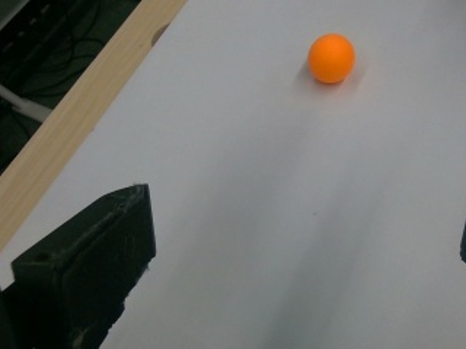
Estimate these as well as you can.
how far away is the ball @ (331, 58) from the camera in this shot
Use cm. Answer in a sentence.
I'd estimate 26.2 centimeters.
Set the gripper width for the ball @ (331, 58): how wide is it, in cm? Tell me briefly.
Best guess: 3.9 centimeters.
